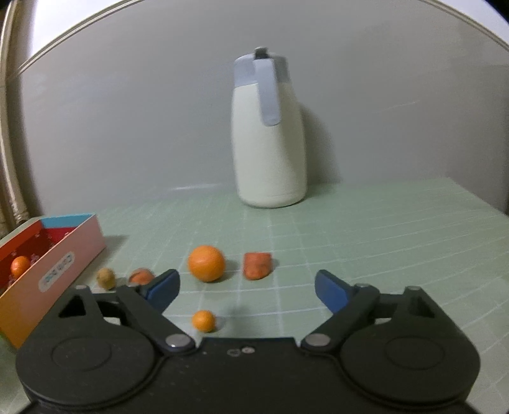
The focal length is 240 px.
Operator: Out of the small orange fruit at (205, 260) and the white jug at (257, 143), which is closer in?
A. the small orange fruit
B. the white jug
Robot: A. the small orange fruit
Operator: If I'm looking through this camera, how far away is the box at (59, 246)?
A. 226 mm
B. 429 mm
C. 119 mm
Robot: A. 226 mm
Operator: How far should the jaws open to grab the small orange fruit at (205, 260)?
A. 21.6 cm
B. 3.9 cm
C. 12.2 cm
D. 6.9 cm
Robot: B. 3.9 cm
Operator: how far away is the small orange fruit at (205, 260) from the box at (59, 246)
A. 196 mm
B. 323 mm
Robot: A. 196 mm
